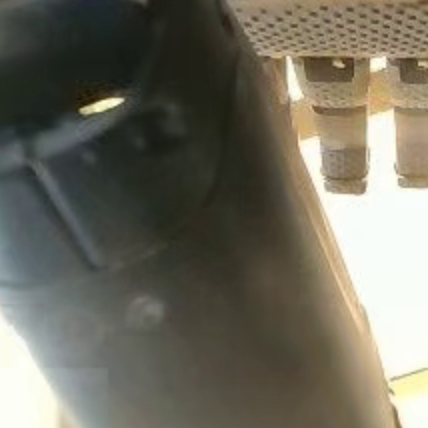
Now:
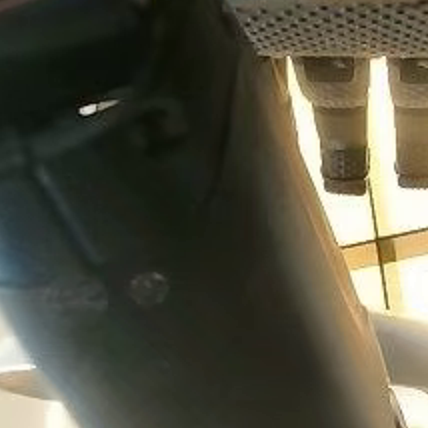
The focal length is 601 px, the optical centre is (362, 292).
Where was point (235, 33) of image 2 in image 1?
on the gripper
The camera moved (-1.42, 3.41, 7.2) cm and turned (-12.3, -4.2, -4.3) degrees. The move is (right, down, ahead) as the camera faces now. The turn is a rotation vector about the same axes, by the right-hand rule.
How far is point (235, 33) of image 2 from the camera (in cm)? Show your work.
Match in image 1: it moves with the camera, so can't triangulate
Depth by eye ≈ 5.5 cm
